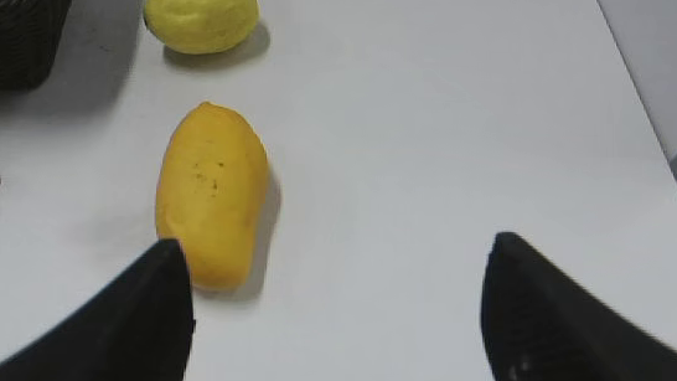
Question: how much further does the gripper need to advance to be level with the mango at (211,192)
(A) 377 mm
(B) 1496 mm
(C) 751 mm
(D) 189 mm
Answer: D

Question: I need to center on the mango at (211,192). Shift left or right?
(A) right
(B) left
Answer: B

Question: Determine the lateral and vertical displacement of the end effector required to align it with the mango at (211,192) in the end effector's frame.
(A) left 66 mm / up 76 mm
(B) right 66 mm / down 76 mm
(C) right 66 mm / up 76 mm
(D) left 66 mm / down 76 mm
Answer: D

